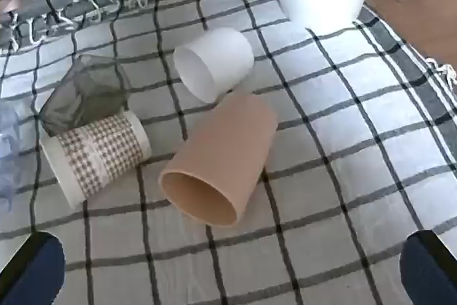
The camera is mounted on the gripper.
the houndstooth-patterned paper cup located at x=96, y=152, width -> about 5.7 centimeters
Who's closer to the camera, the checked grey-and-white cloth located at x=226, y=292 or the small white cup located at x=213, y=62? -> the checked grey-and-white cloth
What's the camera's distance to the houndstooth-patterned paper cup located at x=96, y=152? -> about 34.8 centimeters
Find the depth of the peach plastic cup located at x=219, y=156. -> about 31.5 centimeters
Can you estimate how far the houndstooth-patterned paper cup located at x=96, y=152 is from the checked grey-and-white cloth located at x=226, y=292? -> about 16.3 centimeters
